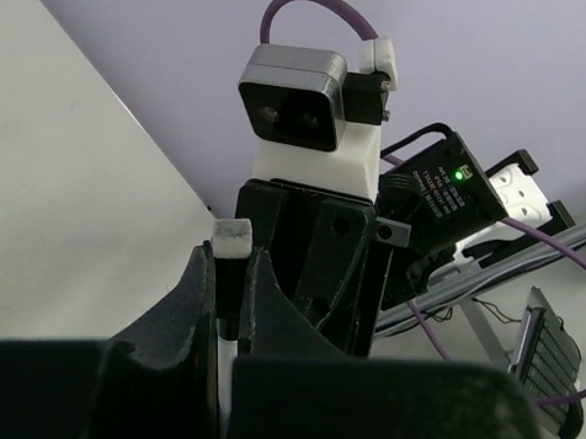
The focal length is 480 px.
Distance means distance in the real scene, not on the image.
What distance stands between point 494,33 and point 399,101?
164mm

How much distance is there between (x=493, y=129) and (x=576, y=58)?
148mm

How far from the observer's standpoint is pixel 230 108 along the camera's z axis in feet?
2.655

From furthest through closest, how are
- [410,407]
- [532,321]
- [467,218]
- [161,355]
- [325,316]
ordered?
1. [532,321]
2. [467,218]
3. [325,316]
4. [161,355]
5. [410,407]

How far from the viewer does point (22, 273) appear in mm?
446

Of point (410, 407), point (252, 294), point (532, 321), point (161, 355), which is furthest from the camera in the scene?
point (532, 321)

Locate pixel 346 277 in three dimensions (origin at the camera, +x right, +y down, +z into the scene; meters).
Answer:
(0.021, 0.023, 0.194)

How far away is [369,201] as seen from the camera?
21.7 cm

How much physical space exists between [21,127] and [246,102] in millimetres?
448

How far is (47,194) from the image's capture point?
522mm

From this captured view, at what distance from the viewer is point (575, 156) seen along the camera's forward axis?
78.9cm

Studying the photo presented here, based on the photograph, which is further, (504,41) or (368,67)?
(504,41)

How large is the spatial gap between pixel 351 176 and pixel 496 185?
297 mm

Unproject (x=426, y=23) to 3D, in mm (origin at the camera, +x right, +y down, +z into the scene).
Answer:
(199, -293, 723)

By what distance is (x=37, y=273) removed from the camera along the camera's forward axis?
461 millimetres

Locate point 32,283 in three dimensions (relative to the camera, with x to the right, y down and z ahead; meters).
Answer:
(-0.253, 0.062, 0.451)

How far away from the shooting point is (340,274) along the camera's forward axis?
0.194m

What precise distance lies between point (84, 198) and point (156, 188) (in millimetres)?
160

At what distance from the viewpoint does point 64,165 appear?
571 millimetres

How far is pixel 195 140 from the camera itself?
84.0 cm

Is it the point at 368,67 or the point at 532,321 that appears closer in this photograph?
the point at 368,67

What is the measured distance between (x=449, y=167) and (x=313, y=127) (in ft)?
0.311

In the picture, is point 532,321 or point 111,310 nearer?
point 111,310
